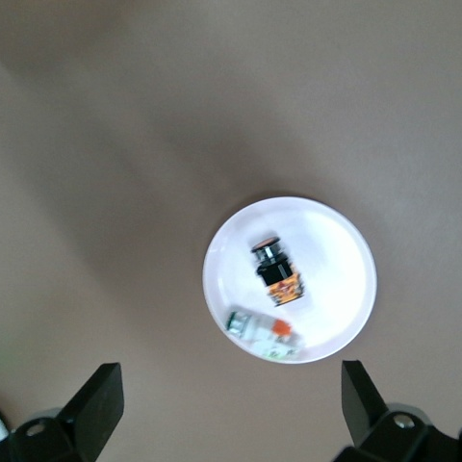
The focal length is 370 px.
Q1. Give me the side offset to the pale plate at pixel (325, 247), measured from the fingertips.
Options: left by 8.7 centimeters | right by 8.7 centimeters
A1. right by 8.7 centimeters

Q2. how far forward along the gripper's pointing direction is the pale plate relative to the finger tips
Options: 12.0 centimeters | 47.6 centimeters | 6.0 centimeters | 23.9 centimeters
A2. 23.9 centimeters

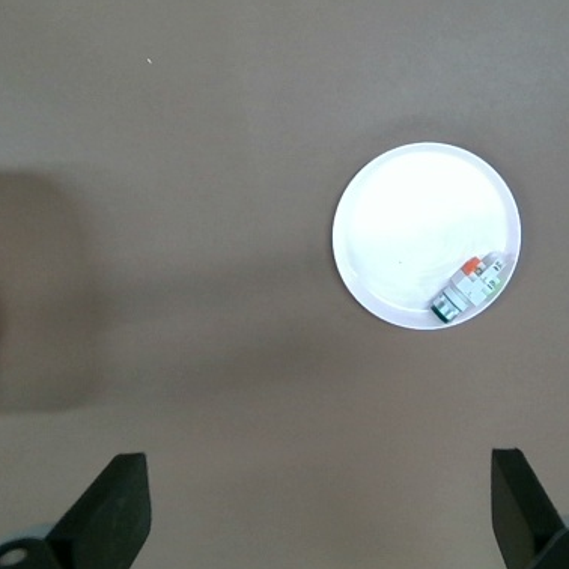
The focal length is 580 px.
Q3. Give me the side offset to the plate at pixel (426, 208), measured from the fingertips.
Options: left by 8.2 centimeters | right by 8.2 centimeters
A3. right by 8.2 centimeters

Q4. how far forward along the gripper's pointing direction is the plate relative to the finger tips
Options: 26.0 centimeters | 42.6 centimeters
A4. 42.6 centimeters

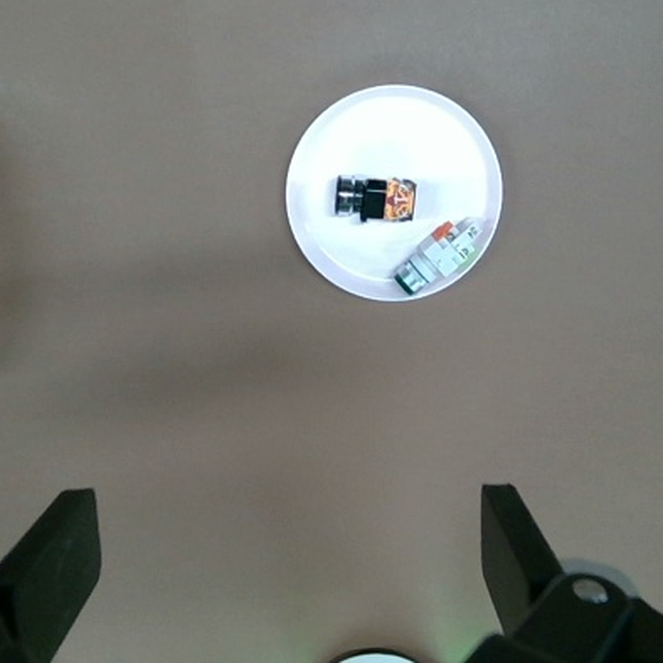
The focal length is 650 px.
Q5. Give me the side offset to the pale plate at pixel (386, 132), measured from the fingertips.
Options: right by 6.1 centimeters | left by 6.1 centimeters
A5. right by 6.1 centimeters

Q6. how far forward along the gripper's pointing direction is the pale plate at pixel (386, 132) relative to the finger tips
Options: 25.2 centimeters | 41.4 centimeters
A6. 41.4 centimeters

